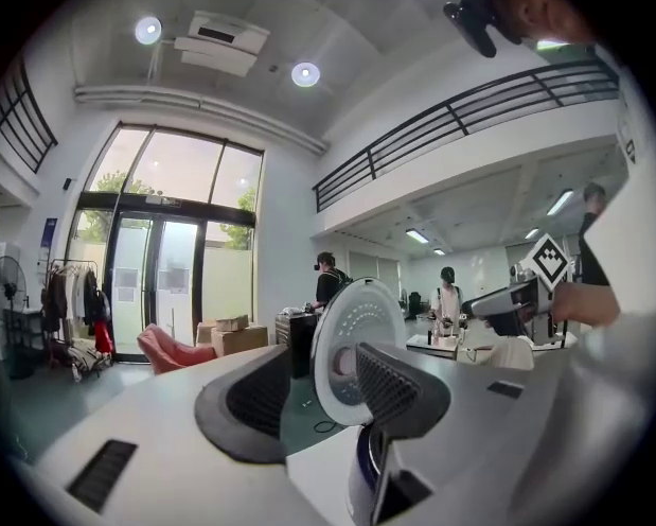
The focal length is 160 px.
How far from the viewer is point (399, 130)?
211.6 cm

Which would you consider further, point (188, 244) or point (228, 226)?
point (228, 226)

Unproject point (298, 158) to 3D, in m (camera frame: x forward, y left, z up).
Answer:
(3.668, 0.746, 2.702)

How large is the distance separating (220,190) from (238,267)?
159.7 cm

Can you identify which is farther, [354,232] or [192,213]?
[354,232]

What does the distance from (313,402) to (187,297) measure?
7.969ft

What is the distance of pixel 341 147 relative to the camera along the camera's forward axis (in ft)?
10.766

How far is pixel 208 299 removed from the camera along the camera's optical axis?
7.417 feet

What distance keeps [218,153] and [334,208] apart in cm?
280.9

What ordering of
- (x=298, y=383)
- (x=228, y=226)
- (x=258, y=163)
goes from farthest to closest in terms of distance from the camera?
(x=258, y=163) → (x=228, y=226) → (x=298, y=383)

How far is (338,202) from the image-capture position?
2.913 meters

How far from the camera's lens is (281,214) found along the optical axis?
3.156 meters

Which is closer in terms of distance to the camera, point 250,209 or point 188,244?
point 188,244

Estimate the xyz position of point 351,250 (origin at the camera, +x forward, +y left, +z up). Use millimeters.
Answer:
(4387, -644, 339)

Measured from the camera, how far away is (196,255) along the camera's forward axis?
2.232m

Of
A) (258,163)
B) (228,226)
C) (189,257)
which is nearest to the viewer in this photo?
(189,257)

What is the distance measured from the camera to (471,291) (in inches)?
178.71

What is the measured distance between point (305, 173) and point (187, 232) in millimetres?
2986

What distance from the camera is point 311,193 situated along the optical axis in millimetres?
3731

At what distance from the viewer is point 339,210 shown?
2874 mm

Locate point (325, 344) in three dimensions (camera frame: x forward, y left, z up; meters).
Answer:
(0.209, 0.002, -0.114)

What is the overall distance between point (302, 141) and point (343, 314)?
448.7cm

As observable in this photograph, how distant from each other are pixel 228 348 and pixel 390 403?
175.4cm
